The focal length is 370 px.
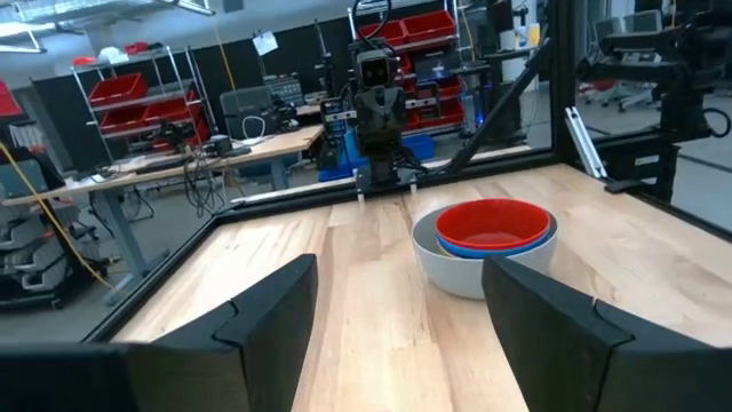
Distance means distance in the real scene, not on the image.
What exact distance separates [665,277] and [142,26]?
16.017ft

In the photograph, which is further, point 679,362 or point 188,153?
point 188,153

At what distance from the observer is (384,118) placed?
0.535 meters

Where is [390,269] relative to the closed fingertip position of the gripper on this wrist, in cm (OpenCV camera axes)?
(1.8, 5.9, 37.4)

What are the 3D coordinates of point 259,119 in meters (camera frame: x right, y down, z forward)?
(-0.807, -0.657, 2.709)

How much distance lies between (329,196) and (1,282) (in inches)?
112.99

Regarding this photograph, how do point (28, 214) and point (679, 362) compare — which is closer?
point (679, 362)

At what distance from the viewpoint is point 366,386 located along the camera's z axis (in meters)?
0.312

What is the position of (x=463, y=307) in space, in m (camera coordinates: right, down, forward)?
(0.099, 0.102, 0.386)

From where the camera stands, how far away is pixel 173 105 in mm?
3974

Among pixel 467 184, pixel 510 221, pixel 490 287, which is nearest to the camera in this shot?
pixel 490 287

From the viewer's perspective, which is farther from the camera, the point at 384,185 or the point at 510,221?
the point at 384,185

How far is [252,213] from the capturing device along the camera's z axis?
0.793 m

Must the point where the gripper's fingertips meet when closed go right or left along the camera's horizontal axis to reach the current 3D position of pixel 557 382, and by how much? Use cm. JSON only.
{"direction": "right", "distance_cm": 2.7}

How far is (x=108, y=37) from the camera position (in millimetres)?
3907

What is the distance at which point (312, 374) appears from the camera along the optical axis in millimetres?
336

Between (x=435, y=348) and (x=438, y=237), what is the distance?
0.373ft

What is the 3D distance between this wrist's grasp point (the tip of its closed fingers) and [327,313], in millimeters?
332

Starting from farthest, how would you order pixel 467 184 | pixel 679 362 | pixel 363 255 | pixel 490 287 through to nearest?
1. pixel 467 184
2. pixel 363 255
3. pixel 490 287
4. pixel 679 362

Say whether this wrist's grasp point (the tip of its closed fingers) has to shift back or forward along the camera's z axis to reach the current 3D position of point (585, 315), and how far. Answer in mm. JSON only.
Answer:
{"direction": "back", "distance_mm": 42}

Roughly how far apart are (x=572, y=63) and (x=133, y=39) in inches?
181.93

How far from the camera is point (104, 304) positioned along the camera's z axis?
7.501 feet

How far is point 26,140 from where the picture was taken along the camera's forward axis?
2.362 meters

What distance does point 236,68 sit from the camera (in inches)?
157.37

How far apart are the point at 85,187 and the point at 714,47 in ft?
8.922

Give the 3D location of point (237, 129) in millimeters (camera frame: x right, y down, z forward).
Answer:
(-1024, -617, 2869)

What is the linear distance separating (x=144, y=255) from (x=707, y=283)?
323.7 centimetres
